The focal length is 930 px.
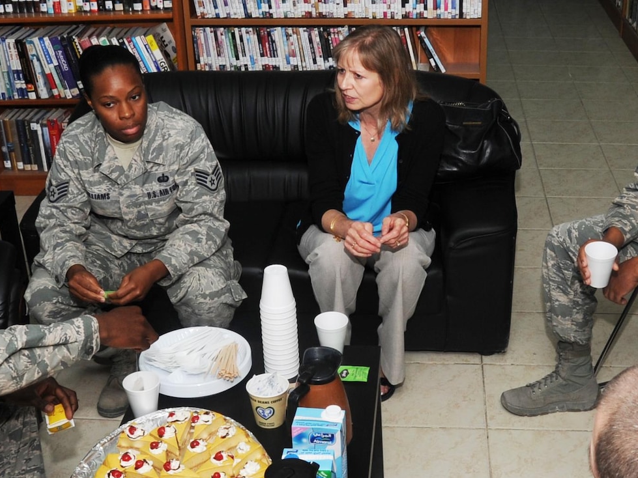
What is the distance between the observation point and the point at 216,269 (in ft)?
9.76

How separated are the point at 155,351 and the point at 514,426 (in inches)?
48.0

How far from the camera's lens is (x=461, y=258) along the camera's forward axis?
303cm

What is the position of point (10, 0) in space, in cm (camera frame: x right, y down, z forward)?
(-142, -110, 440)

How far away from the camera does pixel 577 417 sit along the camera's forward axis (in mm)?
2944

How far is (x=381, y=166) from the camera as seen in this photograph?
9.82ft

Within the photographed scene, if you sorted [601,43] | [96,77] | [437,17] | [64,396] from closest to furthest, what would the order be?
[64,396] < [96,77] < [437,17] < [601,43]

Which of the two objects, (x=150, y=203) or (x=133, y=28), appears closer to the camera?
(x=150, y=203)

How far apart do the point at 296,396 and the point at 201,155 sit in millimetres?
1121

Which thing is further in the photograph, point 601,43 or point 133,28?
point 601,43

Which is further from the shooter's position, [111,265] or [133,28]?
[133,28]

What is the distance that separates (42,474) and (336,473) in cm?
86

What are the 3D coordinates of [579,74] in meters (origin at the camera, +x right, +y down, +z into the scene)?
(1.80, -1.13, 6.37)

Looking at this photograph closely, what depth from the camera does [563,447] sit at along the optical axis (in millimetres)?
2802

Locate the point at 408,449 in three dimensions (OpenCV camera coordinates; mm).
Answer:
(274, 645, 2814)

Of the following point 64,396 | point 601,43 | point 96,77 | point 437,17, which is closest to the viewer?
point 64,396

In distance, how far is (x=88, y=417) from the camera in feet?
9.89

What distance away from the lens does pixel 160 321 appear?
10.2ft

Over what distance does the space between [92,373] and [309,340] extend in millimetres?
870

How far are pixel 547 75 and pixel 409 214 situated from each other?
149 inches

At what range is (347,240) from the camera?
287cm

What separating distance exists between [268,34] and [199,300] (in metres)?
1.98

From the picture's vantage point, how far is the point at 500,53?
6916mm
